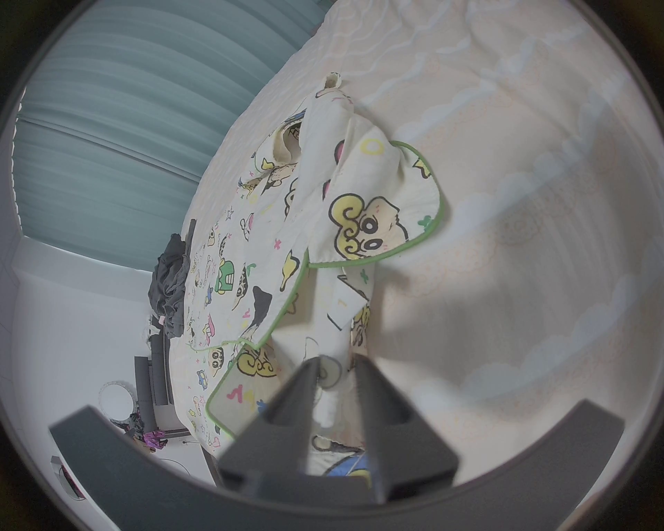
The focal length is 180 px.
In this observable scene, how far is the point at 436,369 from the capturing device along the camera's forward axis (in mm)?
69

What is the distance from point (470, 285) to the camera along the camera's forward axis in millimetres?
69

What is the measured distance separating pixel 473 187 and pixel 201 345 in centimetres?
40.9

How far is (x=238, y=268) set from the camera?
20.1cm

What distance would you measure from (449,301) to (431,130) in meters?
0.109

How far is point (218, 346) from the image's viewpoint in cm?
20.9

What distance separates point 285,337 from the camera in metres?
0.121

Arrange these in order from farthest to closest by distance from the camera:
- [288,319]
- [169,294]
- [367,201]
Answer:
[169,294] > [288,319] > [367,201]

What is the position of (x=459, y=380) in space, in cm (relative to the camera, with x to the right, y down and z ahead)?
(5.8, 5.2, 6.1)

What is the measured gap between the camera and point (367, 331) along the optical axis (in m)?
0.093

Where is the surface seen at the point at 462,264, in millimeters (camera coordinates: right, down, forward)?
(61, 0, 72)

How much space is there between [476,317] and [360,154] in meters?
0.096

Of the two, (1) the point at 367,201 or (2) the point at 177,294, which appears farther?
(2) the point at 177,294

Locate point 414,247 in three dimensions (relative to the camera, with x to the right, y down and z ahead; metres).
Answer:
(0.043, -0.009, 0.089)

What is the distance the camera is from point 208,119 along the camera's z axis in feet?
2.867

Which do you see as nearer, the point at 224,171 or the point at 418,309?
the point at 418,309

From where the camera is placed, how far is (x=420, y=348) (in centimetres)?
7.7

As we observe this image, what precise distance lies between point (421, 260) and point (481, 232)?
0.107 ft

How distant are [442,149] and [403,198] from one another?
0.145 ft

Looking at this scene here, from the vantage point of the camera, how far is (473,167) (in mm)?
73

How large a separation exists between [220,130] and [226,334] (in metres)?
1.499

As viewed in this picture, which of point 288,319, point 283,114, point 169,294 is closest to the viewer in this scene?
point 288,319

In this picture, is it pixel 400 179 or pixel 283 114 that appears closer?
pixel 400 179
